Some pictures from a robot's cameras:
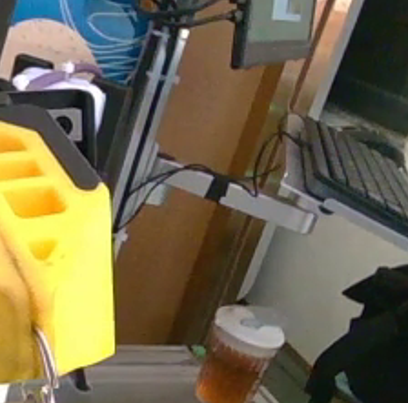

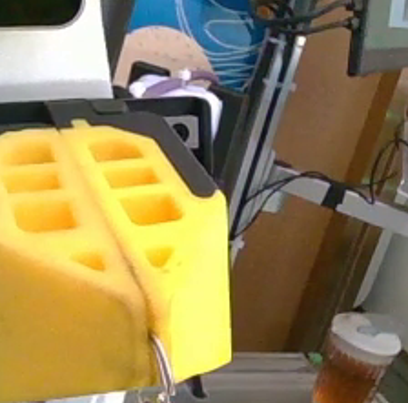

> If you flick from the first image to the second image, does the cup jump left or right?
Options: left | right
right
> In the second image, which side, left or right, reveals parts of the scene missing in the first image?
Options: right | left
left
